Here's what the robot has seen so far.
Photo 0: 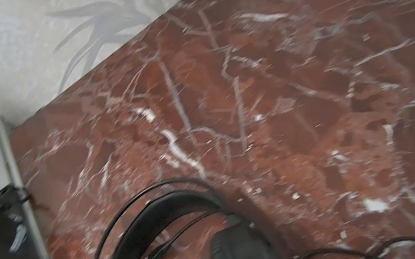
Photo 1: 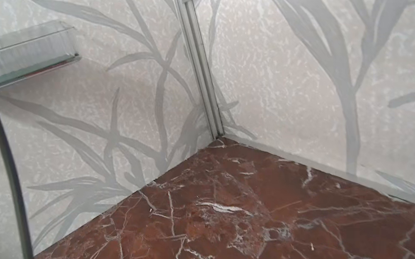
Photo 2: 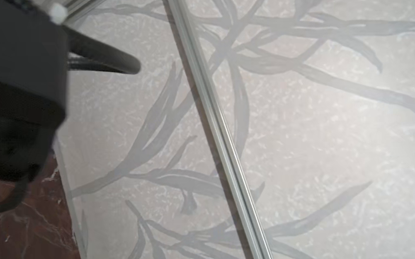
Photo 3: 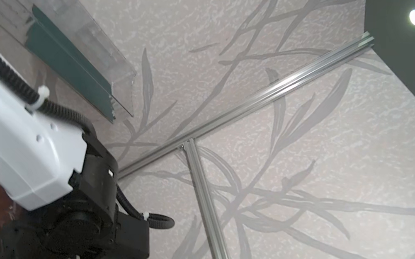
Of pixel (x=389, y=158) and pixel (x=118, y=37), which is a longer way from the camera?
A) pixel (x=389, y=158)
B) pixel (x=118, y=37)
A
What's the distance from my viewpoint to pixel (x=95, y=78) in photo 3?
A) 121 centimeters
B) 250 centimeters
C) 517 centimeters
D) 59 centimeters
D
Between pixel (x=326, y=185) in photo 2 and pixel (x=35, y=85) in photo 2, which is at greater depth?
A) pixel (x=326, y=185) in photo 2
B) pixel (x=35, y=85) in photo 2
A
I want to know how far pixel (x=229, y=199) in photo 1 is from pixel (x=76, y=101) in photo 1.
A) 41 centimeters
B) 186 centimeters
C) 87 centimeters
A
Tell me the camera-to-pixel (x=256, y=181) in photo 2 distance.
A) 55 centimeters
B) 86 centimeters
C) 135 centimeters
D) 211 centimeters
A
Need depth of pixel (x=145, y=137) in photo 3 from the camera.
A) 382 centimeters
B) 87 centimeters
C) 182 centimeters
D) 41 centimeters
B
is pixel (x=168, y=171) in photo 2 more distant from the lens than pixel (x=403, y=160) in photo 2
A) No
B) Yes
B
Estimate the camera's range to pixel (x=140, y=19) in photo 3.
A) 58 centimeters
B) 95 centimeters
A
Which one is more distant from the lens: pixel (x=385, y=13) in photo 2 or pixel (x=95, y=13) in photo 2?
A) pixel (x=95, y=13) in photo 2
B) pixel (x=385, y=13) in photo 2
A
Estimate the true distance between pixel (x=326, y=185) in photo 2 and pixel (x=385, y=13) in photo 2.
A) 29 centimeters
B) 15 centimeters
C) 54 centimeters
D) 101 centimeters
A
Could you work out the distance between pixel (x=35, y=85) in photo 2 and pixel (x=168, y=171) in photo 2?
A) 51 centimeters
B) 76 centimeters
A
